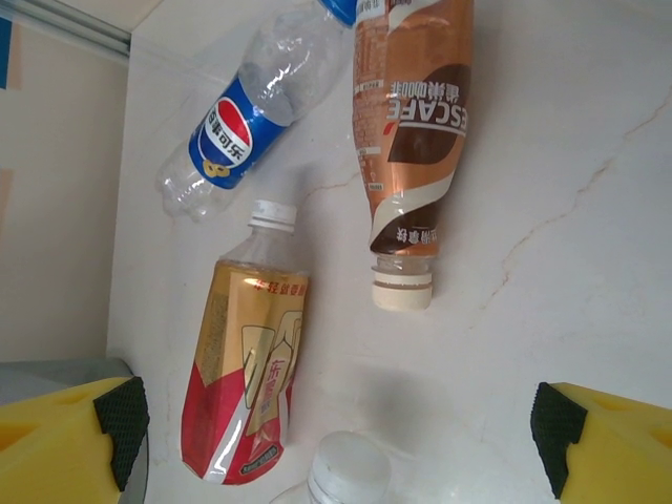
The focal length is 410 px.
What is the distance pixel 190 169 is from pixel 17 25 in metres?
0.486

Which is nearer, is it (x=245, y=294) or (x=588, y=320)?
(x=588, y=320)

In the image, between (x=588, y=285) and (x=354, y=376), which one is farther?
(x=354, y=376)

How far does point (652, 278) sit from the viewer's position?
163 millimetres

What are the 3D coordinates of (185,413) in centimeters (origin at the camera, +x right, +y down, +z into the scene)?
(-9.9, 10.8, 27.4)

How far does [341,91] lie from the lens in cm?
29.2

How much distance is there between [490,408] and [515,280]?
0.065 m

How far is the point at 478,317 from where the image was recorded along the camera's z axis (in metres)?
0.211

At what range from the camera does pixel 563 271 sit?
0.186 metres

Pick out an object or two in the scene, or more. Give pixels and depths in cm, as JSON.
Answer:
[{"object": "brown bottle", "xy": [410, 137], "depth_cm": 19.1}, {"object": "gold-red bottle", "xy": [247, 383], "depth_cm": 25.2}]

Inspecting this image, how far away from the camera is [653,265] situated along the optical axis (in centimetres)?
16.3

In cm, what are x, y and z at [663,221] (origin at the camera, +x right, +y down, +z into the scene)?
(13.1, -1.2, 16.2)

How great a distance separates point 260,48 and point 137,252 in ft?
1.132

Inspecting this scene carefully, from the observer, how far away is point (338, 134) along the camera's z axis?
0.957 ft

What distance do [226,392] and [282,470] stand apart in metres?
0.096

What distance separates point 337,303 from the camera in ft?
0.915

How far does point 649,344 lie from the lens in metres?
0.162

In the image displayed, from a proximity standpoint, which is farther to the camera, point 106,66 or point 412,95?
point 106,66
